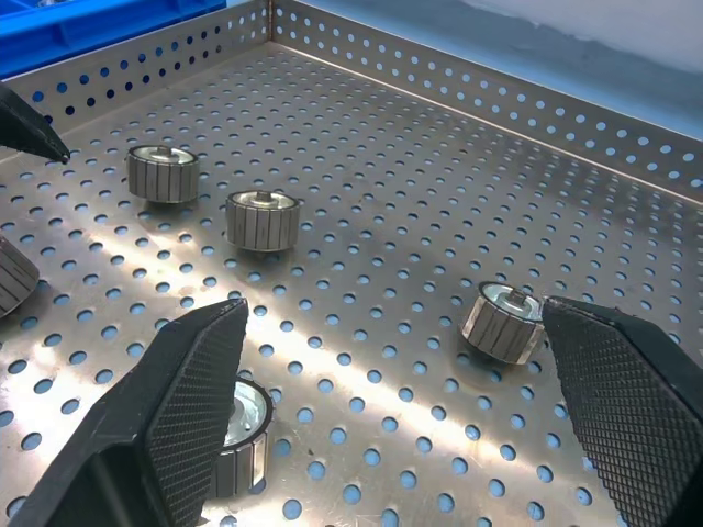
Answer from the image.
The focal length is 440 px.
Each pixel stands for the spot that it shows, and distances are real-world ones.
How far are the point at (558, 168) and the point at (447, 208) from each other?
0.13 metres
Work out whether the point at (122, 22) or the roller @ (503, 321) is the more distant one.
The point at (122, 22)
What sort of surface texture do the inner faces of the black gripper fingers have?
They have a fine, grid-like texture of small raised bumps.
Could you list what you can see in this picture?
I can see black gripper fingers, several ridged metal cylinders, a perforated metal tray and part of a bright blue plastic object.
What depth does the camera see the point at (447, 208) at?
0.30 metres
how far apart the point at (334, 271) and the roller @ (503, 321)
0.10 metres
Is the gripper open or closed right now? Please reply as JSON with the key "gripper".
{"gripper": "open"}
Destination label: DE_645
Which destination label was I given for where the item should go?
The destination label is DE_645.
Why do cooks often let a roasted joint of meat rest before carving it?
Resting lets the juices settle back through the meat, so less runs out when it's sliced.
